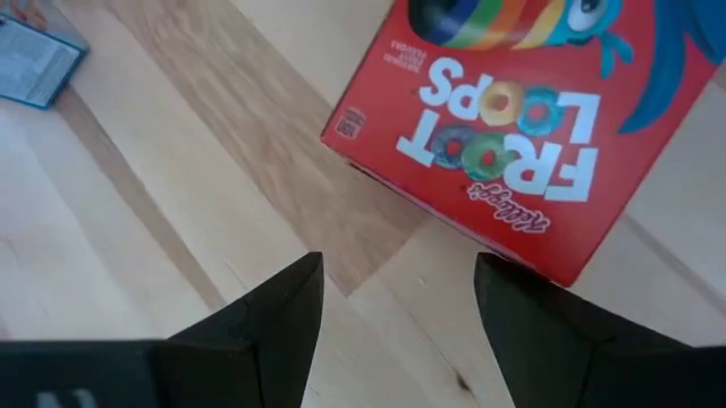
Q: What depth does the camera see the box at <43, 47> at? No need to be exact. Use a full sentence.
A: The box at <43, 47> is at a depth of 17 cm.
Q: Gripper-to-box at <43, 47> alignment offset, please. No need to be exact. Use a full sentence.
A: To point right at the box at <43, 47>, I need to shift 17 cm left and 7 cm up.
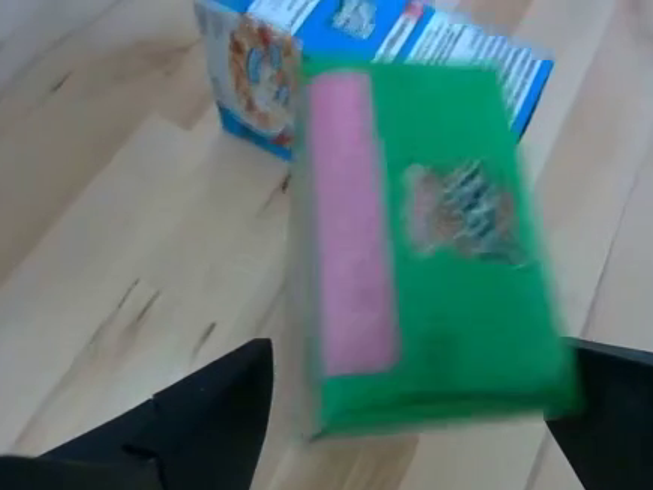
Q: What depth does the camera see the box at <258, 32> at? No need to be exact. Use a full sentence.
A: The box at <258, 32> is at a depth of 16 cm.
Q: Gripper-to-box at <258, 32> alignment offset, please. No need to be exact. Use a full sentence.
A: To point right at the box at <258, 32>, I need to shift 4 cm left and 8 cm up.
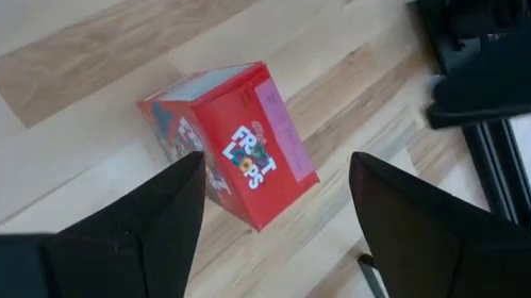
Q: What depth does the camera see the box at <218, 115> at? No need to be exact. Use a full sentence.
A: The box at <218, 115> is at a depth of 16 cm.
